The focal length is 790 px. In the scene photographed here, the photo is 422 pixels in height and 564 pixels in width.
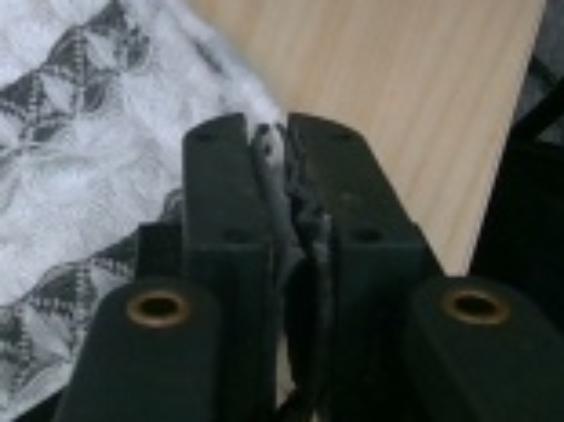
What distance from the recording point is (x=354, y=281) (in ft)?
0.255

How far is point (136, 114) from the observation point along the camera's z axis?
0.128m

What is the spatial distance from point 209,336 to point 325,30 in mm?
91

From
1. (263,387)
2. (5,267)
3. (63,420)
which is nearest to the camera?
(63,420)

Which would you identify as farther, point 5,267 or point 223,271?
point 5,267

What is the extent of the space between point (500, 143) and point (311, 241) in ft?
0.216

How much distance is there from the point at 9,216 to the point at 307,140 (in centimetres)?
5.0

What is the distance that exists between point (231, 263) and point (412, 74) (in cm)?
7.8

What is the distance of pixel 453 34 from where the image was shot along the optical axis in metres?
0.148

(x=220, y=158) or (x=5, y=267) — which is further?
(x=5, y=267)

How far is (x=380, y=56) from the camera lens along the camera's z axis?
0.474 ft

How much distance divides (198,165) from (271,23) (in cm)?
6.0

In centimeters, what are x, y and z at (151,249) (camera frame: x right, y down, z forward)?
(-1.5, 0.4, 9.0)

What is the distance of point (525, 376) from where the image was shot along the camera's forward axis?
6.4cm

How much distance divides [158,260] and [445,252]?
5.6 cm

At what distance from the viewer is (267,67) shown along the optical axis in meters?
0.141

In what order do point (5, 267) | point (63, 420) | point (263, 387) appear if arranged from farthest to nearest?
1. point (5, 267)
2. point (263, 387)
3. point (63, 420)

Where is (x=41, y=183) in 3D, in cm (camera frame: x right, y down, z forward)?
(-3.8, -0.4, 12.1)

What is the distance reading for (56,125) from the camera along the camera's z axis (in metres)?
0.126

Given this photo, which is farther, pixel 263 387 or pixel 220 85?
pixel 220 85

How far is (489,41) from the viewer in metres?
0.148

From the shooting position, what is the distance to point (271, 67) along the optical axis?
14.1 cm

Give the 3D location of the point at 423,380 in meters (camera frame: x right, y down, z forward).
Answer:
(0.012, 0.014, 0.069)
